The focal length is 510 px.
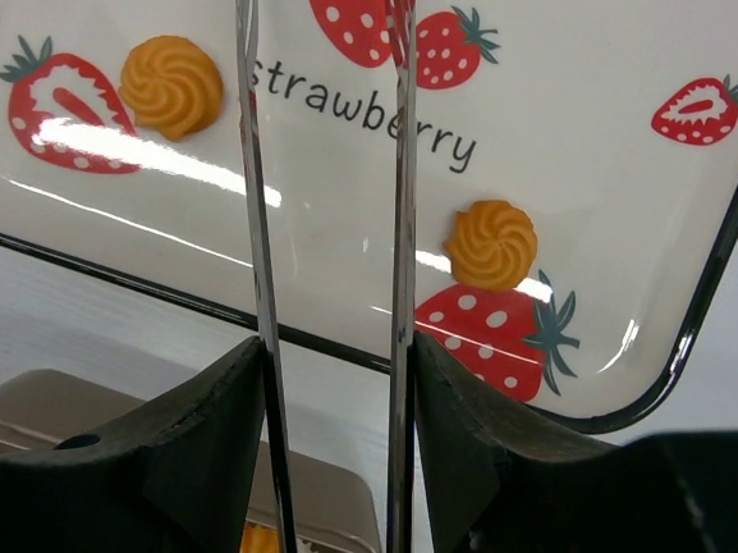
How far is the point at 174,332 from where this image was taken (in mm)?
227

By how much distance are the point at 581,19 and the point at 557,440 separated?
217 mm

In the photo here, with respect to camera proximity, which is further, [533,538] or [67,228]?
[67,228]

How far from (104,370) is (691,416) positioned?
0.284 m

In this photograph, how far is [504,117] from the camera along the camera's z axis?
227 millimetres

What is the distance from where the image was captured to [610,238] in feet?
0.776

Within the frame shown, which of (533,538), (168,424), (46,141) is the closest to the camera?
(533,538)

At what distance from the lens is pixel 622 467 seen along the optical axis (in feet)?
0.125

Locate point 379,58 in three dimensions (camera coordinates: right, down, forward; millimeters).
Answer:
(4, -95, 220)

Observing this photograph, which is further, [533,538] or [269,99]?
[269,99]

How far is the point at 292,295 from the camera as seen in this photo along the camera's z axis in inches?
8.96

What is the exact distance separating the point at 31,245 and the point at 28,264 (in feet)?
0.067

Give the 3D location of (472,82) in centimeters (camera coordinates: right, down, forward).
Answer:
(4.6, -8.6, 22.4)

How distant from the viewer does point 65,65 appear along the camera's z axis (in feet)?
0.684

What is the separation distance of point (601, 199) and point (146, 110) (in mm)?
203

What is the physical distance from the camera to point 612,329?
0.241 metres

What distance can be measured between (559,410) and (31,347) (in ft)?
0.800

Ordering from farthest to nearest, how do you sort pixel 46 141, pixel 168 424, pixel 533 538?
pixel 46 141
pixel 168 424
pixel 533 538

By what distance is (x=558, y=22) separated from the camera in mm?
224

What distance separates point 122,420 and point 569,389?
211mm

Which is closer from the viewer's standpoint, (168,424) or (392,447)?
(168,424)

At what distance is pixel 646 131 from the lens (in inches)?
9.15

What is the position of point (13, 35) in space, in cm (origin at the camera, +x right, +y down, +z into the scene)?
(-14.8, -10.0, 20.5)
